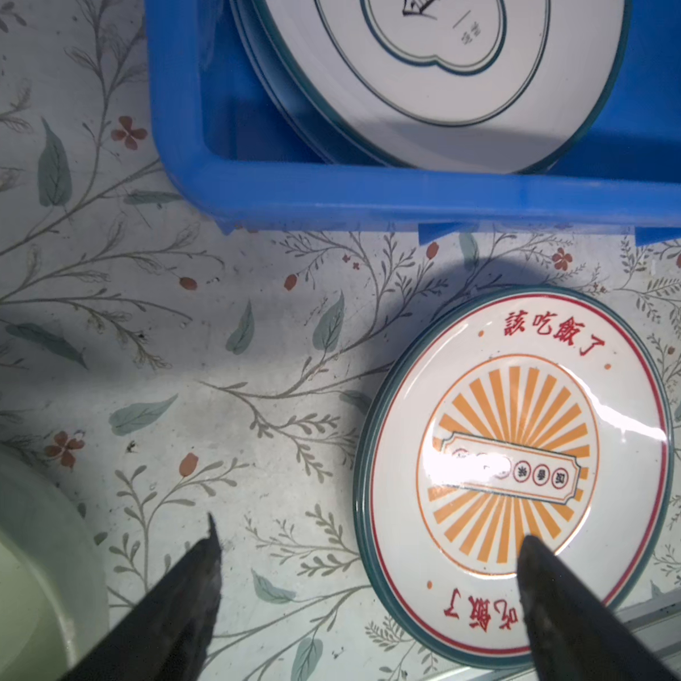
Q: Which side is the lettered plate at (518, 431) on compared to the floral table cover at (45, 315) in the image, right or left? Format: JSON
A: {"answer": "right"}
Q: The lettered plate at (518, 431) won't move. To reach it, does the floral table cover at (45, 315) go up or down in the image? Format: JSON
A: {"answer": "down"}
